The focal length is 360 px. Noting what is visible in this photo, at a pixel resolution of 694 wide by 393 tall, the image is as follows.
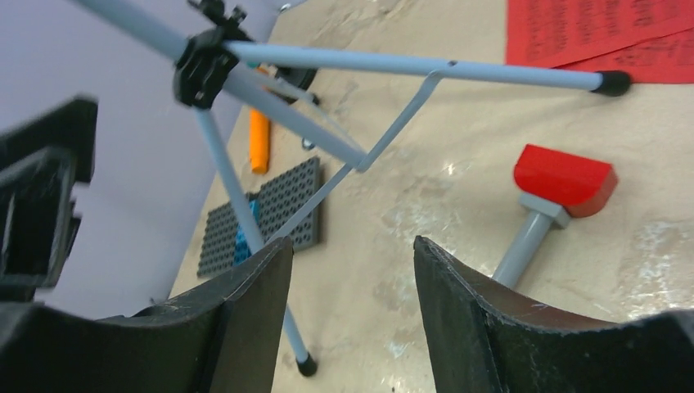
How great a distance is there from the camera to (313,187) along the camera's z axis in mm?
477

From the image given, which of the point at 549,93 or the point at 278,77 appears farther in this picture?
the point at 278,77

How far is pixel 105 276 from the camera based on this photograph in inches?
26.73

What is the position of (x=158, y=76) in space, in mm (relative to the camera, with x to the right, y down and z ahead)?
(-395, -252, 712)

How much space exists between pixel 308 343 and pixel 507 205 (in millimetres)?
271

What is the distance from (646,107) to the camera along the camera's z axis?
267mm

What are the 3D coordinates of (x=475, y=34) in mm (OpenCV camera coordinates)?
(140, -191, 405)

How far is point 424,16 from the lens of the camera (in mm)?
477

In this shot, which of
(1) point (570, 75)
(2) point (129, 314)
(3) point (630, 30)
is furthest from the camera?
(2) point (129, 314)

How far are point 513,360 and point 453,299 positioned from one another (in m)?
0.031

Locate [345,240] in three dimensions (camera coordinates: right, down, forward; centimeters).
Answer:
(-1.0, 4.7, 43.4)

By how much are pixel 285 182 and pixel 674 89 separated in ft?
1.417

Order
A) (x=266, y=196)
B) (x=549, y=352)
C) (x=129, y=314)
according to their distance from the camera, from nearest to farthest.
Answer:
(x=549, y=352), (x=266, y=196), (x=129, y=314)

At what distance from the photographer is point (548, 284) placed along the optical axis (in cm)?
27.2

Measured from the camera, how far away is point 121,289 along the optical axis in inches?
27.58

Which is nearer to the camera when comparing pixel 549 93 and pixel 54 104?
pixel 549 93

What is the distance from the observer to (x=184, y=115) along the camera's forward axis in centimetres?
75.3

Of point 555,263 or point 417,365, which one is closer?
point 555,263

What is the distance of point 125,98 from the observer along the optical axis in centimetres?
67.6

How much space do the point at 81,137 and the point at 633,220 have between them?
0.413 m

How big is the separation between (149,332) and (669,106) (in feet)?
1.133

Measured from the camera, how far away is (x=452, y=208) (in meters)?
0.350

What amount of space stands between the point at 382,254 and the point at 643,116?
25.6cm
